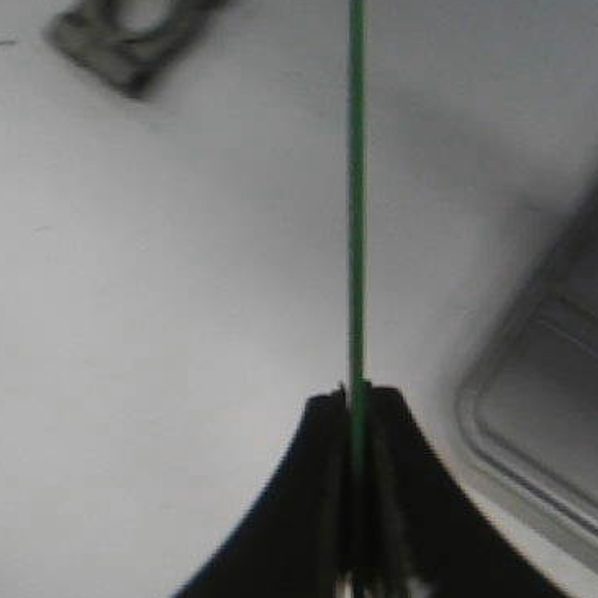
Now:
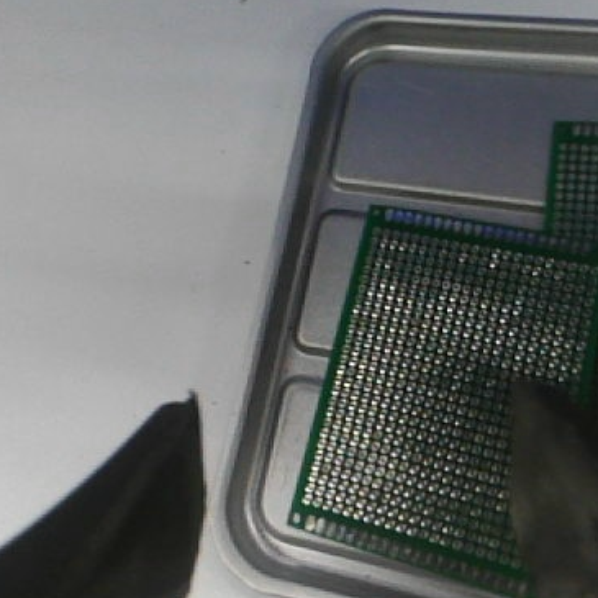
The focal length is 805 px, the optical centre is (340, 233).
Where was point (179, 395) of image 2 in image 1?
[440, 289]
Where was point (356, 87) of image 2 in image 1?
out of view
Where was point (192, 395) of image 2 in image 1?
[451, 294]
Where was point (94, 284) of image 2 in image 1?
[398, 169]
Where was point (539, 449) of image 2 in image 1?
on the gripper
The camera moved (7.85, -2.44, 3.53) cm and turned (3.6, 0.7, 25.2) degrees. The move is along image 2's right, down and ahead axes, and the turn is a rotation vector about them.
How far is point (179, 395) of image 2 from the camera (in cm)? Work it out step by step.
In image 1: (440, 289)
Lens distortion: small
Without the rotation = (440, 289) rotated by (-3.6, -0.7, -25.2) degrees = (456, 292)
Shift in x = 456 - 179 = 277 px
Pixels from centre = 456 - 340 = 116 px
Depth = (focal length × move right - pixels from centre × move ahead) / shift = (805 × 7.85 - 116 × 3.53) / 277 = (6319.25 - 409.48) / 277 = 5909.77 / 277 = 21.3 cm
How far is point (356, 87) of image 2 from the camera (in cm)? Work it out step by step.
In image 1: out of view, so can't triangulate
Depth ≈ 22.5 cm
